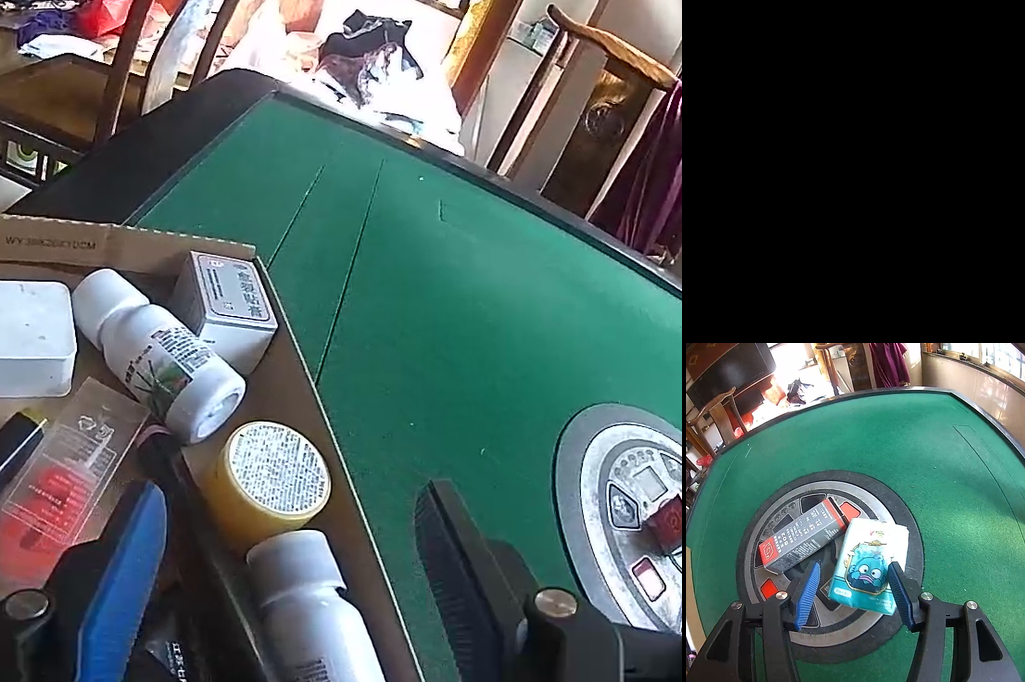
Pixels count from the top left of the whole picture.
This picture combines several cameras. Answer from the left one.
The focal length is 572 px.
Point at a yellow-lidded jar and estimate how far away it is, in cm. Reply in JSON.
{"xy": [276, 481], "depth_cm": 19.0}
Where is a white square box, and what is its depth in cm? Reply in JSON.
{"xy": [11, 337], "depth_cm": 19.7}
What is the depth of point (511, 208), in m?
0.577
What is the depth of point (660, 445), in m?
0.349
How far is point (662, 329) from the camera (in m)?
0.502
